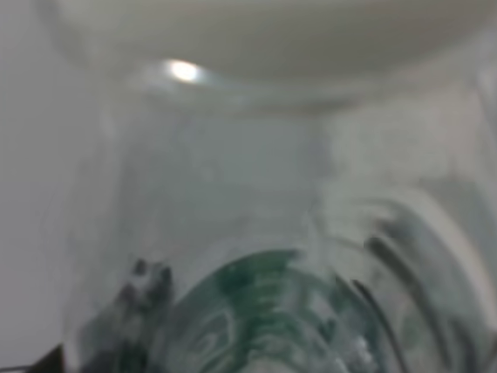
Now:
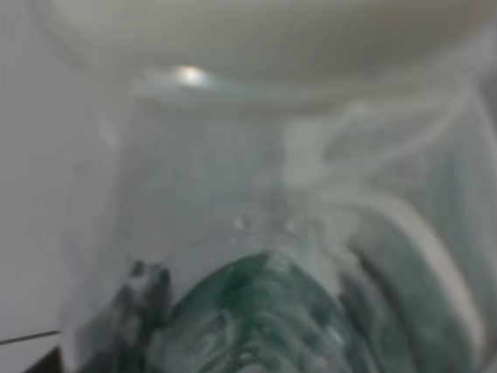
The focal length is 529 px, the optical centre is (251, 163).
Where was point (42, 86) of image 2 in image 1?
[92, 96]
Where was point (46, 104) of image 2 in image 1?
[93, 116]
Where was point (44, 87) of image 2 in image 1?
[93, 98]
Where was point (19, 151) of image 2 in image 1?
[58, 163]
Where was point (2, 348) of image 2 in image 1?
out of view
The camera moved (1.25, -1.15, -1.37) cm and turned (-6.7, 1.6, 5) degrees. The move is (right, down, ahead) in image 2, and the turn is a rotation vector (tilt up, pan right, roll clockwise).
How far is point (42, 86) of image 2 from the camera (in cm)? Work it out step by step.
Match in image 1: (92, 96)
Lens distortion: small
Without the rotation = (92, 96) rotated by (6.7, -1.6, -5) degrees = (64, 46)
Disparity in y = 46 - 86 = -40 px
Pixels from centre = 46 - 163 = -117 px
Depth = (focal length × move down - pixels from centre × move ahead) / disparity = (529 × (-1.15) - (-117) × (-1.37)) / (-40) = (-608.35 - 160.29) / (-40) = -768.64 / (-40) = 19.2 cm
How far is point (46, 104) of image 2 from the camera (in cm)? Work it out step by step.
Match in image 1: (93, 116)
Lens distortion: small
Without the rotation = (93, 116) rotated by (6.7, -1.6, -5) degrees = (68, 67)
Disparity in y = 67 - 104 = -37 px
Pixels from centre = 67 - 163 = -96 px
Depth = (focal length × move down - pixels from centre × move ahead) / disparity = (529 × (-1.15) - (-96) × (-1.37)) / (-37) = (-608.35 - 131.52) / (-37) = -739.87 / (-37) = 20.0 cm
